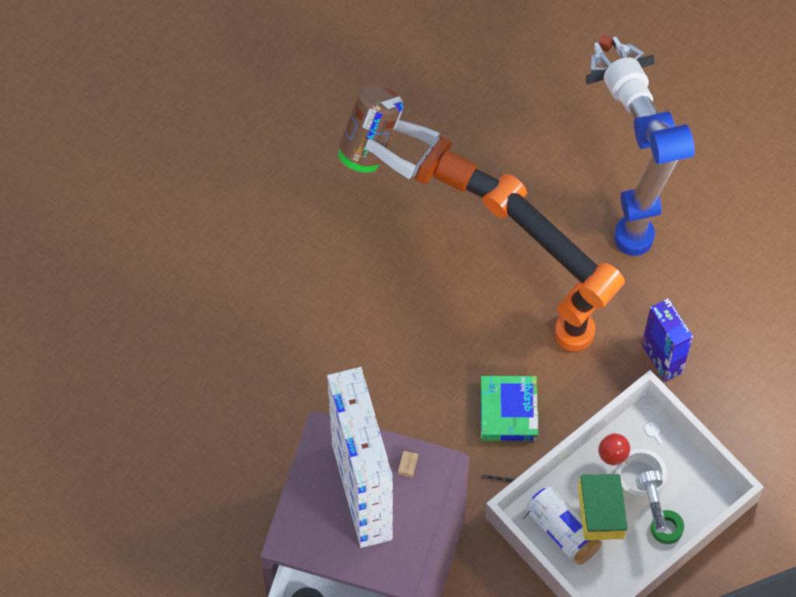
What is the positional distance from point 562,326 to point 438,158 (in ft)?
1.30

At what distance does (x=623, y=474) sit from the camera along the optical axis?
172.39 inches

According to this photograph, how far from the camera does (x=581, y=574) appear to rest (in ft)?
14.10

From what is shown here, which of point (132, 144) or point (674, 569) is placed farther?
point (132, 144)

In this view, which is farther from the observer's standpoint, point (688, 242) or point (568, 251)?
point (688, 242)

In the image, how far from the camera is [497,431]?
438.4 centimetres

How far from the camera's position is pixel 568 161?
4.66 meters

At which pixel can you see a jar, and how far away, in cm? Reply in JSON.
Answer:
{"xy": [562, 525], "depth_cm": 427.2}

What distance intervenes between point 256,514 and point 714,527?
0.83 m

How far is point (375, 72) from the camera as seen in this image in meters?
4.74

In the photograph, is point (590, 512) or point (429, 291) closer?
point (590, 512)

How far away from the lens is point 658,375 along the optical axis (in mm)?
4464

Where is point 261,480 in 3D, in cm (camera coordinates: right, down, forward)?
(-25.0, 33.3, 437.7)

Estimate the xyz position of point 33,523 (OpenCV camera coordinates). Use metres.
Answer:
(-0.662, 0.409, 4.342)

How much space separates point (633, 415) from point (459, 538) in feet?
1.33

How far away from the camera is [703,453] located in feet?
14.42

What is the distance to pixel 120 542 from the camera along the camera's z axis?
432.6cm

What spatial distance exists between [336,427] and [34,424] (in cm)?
80.1
